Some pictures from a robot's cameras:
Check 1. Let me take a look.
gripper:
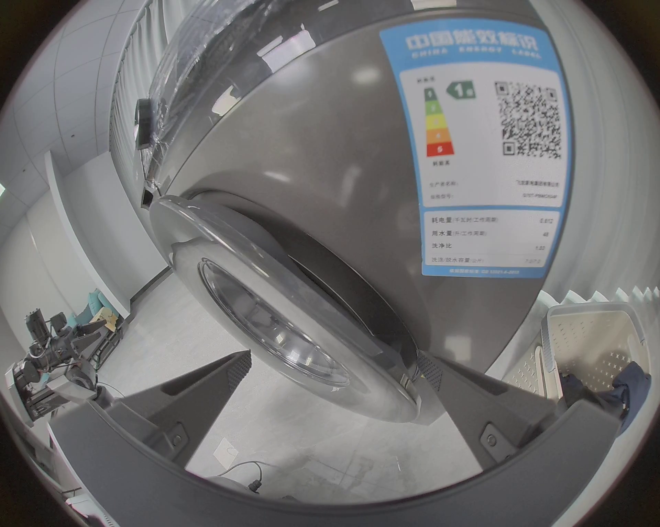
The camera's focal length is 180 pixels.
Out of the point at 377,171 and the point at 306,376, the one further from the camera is the point at 306,376.
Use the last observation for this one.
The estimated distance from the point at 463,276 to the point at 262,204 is 126 mm.
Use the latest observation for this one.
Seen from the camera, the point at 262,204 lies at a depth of 112 mm.
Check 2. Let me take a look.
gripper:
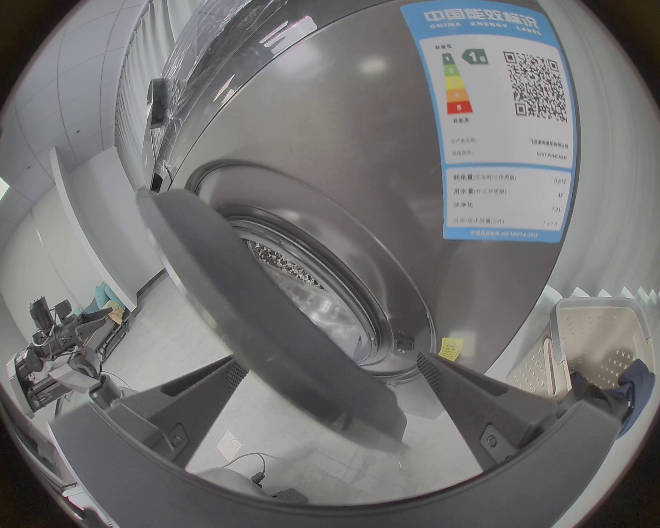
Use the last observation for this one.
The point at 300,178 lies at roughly 105 mm from the camera.
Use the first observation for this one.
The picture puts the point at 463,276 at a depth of 78 mm.
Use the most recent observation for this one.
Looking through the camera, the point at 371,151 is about 75 mm away.
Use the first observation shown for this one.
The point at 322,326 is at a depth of 85 mm.
